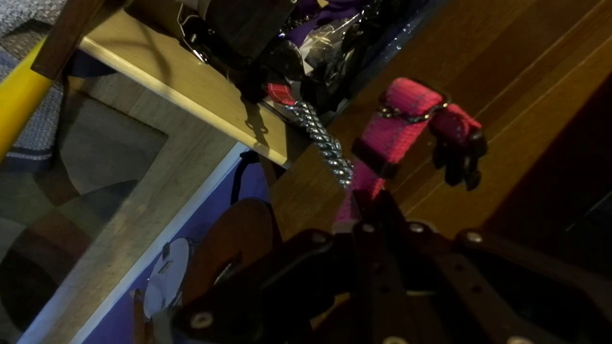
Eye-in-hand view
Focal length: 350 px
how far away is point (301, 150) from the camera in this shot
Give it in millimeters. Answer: around 471 mm
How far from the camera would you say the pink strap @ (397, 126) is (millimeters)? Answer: around 144 mm
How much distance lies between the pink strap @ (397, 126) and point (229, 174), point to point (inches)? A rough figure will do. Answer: around 54 in
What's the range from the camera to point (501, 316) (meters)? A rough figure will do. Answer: around 0.08 m
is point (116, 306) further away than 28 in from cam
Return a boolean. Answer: true
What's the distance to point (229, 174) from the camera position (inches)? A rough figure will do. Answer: around 58 in
